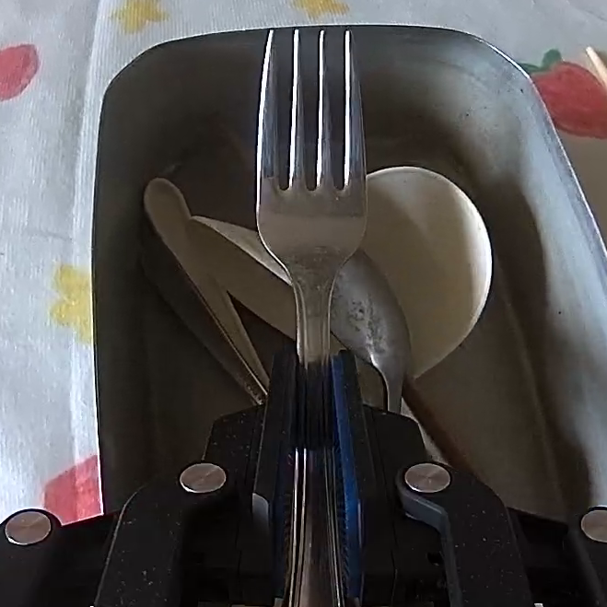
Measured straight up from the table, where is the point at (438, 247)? Approx. 1.2 inches.
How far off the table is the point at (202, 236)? Approx. 0.6 inches.
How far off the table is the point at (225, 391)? Approx. 0.0 inches.
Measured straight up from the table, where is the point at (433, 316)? Approx. 1.0 inches.
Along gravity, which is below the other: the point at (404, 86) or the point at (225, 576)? The point at (404, 86).
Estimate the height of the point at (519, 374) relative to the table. Approx. 0.0 inches.
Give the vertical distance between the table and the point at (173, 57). Approx. 2.0 inches.
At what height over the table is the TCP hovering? Approx. 1.2 inches.
